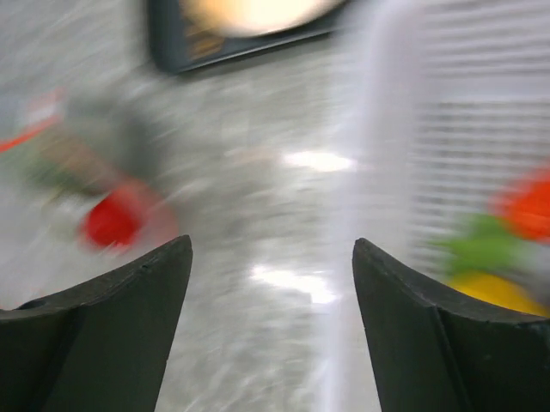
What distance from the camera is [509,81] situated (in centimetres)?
25.3

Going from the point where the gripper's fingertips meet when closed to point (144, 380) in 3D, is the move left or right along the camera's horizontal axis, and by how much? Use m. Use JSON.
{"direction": "left", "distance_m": 0.037}

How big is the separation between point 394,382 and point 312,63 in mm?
289

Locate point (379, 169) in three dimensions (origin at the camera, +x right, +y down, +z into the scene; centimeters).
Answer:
(8.5, -3.0, 29.5)

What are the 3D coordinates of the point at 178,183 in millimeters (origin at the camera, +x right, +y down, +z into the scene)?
(-118, -24, 385)

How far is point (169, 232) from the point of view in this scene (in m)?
0.39

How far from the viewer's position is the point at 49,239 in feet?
1.58

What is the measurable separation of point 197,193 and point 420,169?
23.1 centimetres

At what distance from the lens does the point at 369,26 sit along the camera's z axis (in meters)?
0.29

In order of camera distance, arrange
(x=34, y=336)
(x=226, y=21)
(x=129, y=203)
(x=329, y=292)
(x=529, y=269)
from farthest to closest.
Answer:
(x=129, y=203) → (x=226, y=21) → (x=329, y=292) → (x=529, y=269) → (x=34, y=336)

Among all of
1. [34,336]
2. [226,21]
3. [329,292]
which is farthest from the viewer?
[226,21]

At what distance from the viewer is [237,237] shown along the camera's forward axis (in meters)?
0.36

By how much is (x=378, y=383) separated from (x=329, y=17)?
303 millimetres

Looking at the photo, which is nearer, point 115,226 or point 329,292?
point 329,292

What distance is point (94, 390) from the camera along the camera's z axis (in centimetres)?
7.7

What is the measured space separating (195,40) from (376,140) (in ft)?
0.75

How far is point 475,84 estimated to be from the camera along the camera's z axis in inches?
10.35

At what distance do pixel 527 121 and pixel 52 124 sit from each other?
0.56 metres

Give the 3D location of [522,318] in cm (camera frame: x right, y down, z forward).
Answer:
(4.9, 2.3, 6.8)

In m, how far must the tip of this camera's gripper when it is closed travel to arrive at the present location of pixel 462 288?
0.17

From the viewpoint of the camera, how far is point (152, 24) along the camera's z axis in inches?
15.25

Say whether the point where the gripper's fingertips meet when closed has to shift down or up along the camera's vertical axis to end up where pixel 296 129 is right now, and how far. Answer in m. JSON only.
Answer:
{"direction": "up", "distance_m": 0.091}

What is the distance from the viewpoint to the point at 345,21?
0.988 feet

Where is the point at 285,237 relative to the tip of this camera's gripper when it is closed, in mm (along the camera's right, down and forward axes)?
(9, 14, 184)

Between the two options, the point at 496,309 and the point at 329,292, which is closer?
the point at 496,309

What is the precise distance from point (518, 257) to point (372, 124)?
0.15m

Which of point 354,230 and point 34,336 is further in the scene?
point 354,230
